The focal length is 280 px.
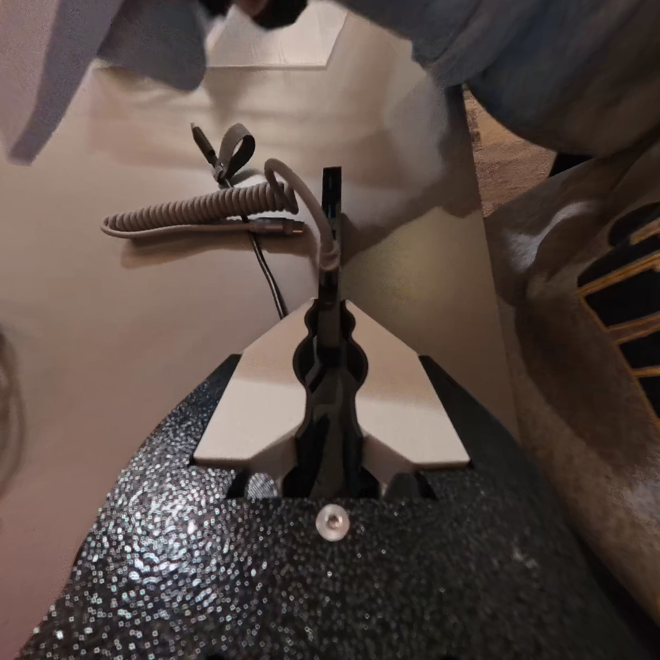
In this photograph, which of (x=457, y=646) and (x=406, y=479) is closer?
(x=457, y=646)

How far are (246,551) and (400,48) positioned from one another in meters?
0.340

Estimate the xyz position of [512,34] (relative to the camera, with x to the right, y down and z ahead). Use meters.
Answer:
(0.098, -0.160, 0.150)

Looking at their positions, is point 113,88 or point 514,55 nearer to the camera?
point 514,55

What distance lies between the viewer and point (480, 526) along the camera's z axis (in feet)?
0.162

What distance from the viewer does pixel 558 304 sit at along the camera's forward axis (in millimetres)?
184

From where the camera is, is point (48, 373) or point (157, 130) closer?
point (48, 373)

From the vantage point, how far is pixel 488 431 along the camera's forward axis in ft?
0.230

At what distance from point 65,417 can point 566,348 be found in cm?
30.9

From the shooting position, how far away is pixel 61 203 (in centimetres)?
22.9

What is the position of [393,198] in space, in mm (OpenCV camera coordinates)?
(42, -87, 182)

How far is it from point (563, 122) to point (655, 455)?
0.203 meters

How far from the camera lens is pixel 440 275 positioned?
0.521 feet

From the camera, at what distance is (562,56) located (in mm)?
154

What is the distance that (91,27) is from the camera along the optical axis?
2.94 inches

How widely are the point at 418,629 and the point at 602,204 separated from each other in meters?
0.337

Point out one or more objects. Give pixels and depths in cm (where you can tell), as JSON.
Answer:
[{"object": "coiled cable", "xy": [200, 214]}, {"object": "hub", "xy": [331, 200], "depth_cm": 15.0}]

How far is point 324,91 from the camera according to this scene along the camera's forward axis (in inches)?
9.05
